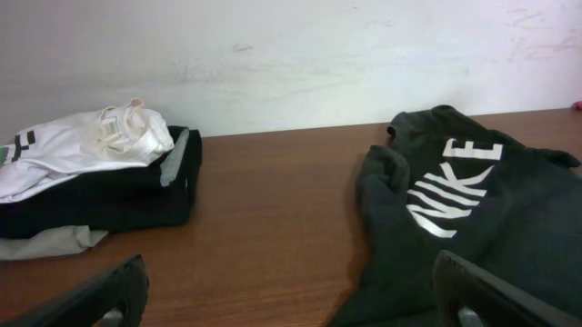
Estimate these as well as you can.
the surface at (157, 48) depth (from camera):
538 mm.
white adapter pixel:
Not in frame.
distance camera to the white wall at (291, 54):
561 mm.
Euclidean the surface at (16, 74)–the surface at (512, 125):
960 mm.
